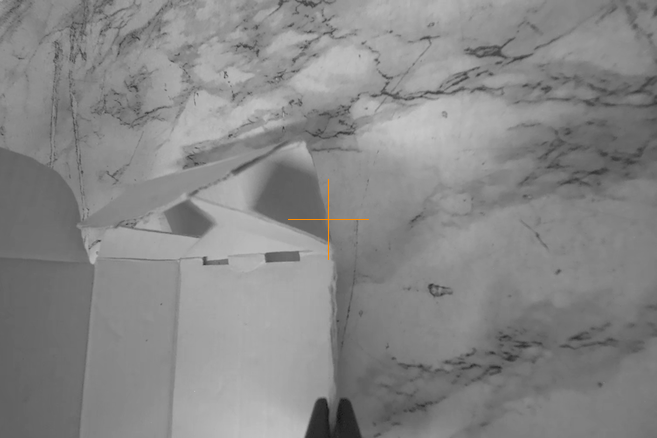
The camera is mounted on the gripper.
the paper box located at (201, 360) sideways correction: 6.7 centimetres to the left.
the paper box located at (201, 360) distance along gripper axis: 4.3 centimetres.
